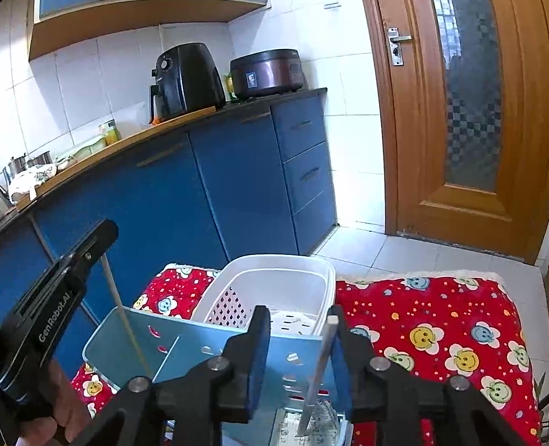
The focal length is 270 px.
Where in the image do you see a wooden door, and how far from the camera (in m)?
(466,95), 0.806 m

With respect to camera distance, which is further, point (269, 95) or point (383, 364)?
point (269, 95)

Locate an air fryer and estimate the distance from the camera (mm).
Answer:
(187,78), 817 mm

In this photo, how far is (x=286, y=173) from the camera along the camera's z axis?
3.584 feet

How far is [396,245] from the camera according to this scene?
128.4 cm

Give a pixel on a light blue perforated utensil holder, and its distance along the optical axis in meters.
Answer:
(191, 353), 0.184 meters

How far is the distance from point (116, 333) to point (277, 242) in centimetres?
93.7

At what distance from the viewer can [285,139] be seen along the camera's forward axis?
3.430 ft

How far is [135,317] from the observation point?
0.19 meters

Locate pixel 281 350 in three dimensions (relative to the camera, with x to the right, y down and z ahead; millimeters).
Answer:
(3, 77, 150)

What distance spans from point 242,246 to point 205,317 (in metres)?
0.68

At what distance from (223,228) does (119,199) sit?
1.217 feet

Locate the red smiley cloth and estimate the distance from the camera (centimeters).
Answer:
(440, 327), 24.3 centimeters

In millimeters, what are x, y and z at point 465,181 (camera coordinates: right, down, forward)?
(856, -209, 986)

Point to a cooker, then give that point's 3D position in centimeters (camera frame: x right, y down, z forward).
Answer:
(267, 73), at (-3.8, -62.3, 99.5)

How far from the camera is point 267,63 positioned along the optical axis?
97.3 cm

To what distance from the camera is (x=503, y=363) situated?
0.17 metres

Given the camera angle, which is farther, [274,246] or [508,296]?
[274,246]

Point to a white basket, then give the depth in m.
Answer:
(278,283), 0.313 m

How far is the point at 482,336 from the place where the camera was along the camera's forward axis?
20.9 centimetres

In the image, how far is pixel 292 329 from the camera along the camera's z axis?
0.990ft

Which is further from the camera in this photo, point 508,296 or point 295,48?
point 295,48

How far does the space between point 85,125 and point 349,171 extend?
126.5cm
